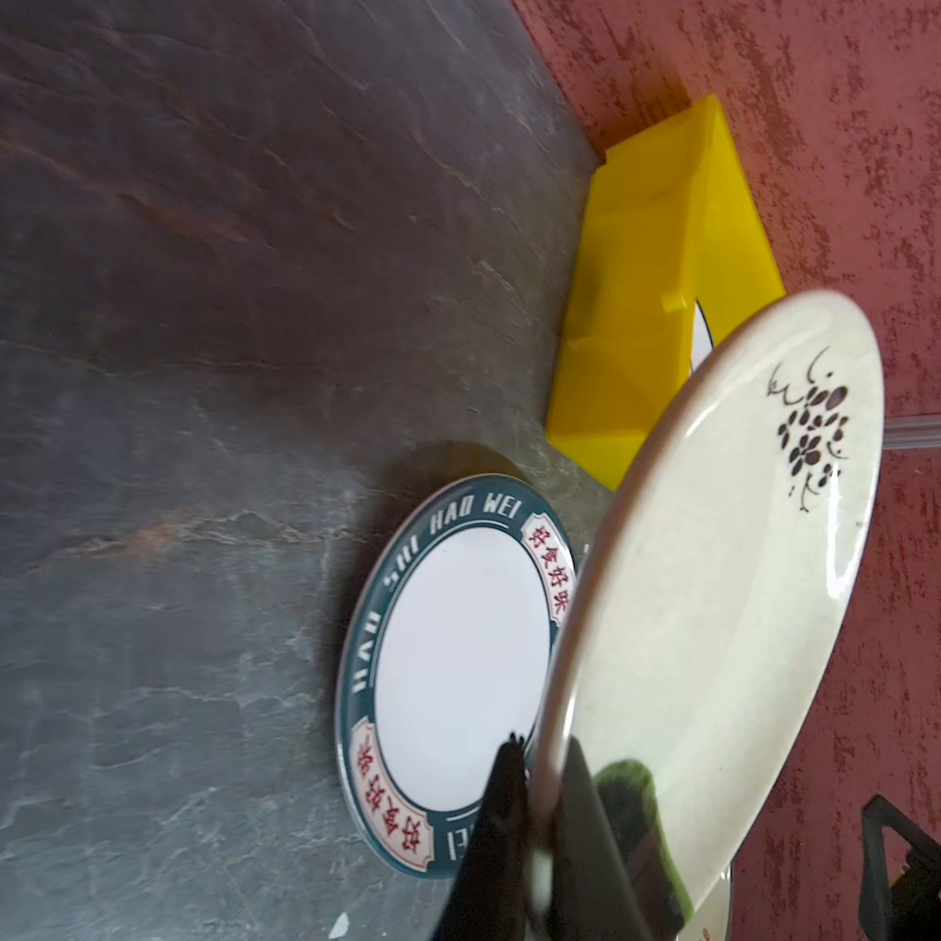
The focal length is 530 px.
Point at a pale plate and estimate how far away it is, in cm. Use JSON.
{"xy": [692, 655], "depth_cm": 14.9}
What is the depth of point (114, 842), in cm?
16.2
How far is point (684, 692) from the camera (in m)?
0.15
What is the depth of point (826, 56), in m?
0.36
